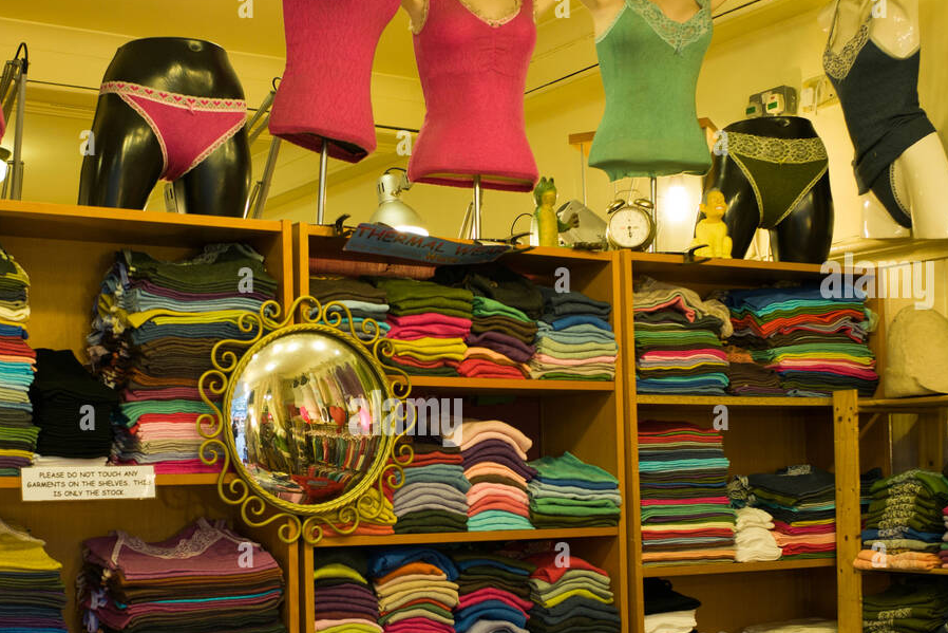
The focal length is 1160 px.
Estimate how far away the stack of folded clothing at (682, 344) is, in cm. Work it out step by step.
Edge pixels: (680, 286), (680, 394)
Real size ≈ 31.6 cm
Size in the image = 394 − 286 = 108 px
Distance = focal length × real size ÷ size in the image = 1160 × 31.6 ÷ 108 = 339.4 cm
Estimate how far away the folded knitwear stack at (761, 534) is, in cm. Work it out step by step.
Edge pixels: (751, 506), (751, 563)
Real size ≈ 17.1 cm
Size in the image = 563 − 506 = 57 px
Distance = focal length × real size ÷ size in the image = 1160 × 17.1 ÷ 57 = 348.0 cm
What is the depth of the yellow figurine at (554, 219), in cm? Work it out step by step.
Edge pixels: (548, 177), (554, 246)
Real size ≈ 20.7 cm
Size in the image = √((554 − 548)² + (246 − 177)²) = 69 px
Distance = focal length × real size ÷ size in the image = 1160 × 20.7 ÷ 69 = 348.0 cm
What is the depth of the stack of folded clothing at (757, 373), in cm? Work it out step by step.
Edge pixels: (728, 390), (786, 390)
Real size ≈ 17.6 cm
Size in the image = 786 − 728 = 58 px
Distance = focal length × real size ÷ size in the image = 1160 × 17.6 ÷ 58 = 352.0 cm
